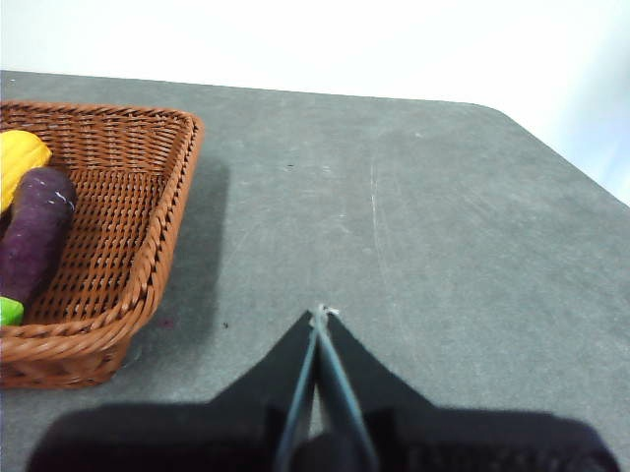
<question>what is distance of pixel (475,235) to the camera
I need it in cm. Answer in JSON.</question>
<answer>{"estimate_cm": 42.0}</answer>
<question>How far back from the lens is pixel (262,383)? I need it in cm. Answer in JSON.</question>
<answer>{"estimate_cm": 8.6}</answer>
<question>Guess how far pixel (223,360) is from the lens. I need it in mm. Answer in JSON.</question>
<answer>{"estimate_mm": 268}</answer>
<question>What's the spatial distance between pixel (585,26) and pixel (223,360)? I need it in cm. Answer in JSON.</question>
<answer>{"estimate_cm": 77.4}</answer>
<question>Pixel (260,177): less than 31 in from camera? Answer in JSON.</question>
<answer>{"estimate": true}</answer>
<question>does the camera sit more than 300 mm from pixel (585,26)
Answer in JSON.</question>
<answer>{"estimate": true}</answer>
